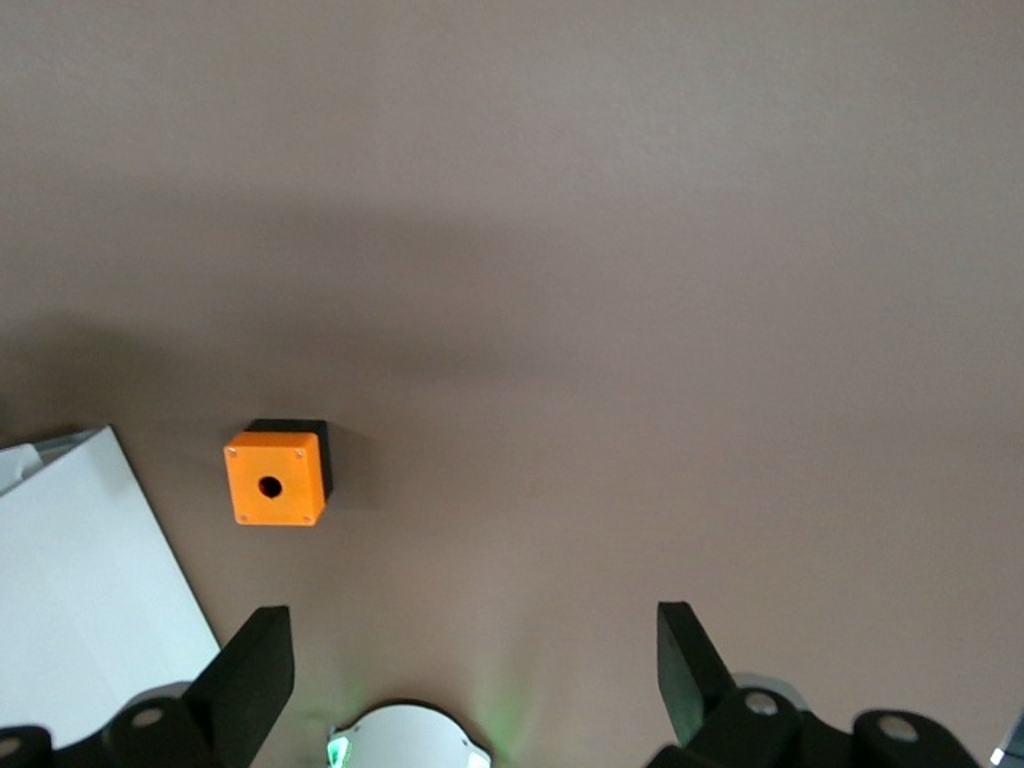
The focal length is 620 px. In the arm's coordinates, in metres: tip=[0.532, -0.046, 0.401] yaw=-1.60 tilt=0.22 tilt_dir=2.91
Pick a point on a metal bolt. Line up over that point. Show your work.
Metal bolt: pixel (893, 727)
Where the gripper would land: (518, 306)
Gap right in the image ~ 0.071 m
Gap up in the image ~ 0.029 m, ignoring height (the point only appears below the landing spot because of the viewpoint)
Image right, in the arm's axes = (cos(yaw), sin(yaw)) = (cos(-1.60), sin(-1.60)) = (-0.029, -1.000)
Image up, in the arm's axes = (-sin(yaw), cos(yaw)) = (1.000, -0.029)
Move = gap right * image right + gap up * image up = 0.071 * (-0.029, -1.000) + 0.029 * (1.000, -0.029) = (0.027, -0.072) m
Goal = tip + move = (0.532, -0.046) + (0.027, -0.072) = (0.559, -0.118) m
Length of the move = sqrt(0.027**2 + (-0.072)**2) = 0.077 m
Lined up before the move (within 0.02 m)? 0.077 >= 0.02, so no
